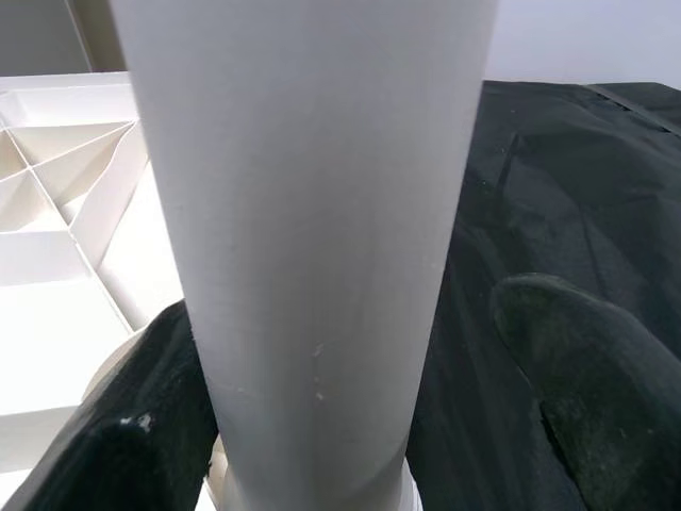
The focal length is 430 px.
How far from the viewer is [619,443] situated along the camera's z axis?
0.060 meters

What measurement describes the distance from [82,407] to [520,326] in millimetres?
77

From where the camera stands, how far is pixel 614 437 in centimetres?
6.1

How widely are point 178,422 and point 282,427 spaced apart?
0.048 ft

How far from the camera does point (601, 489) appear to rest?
0.064 m

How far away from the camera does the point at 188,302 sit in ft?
0.199

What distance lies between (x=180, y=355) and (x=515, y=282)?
0.223ft

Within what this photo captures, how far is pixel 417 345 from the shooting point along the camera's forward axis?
64 millimetres

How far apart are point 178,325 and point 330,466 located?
0.033 m

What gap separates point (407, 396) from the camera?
0.069 meters

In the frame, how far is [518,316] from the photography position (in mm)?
86

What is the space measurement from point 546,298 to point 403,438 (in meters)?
0.037

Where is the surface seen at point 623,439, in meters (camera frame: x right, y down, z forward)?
(0.039, 0.026, 0.060)

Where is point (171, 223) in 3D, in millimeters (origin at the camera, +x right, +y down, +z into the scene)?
(-22, -4, 56)

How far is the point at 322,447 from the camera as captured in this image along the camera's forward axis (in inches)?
2.50

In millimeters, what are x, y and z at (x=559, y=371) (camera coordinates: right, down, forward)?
(37, 20, 72)

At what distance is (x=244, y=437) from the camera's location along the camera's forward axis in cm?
6.8
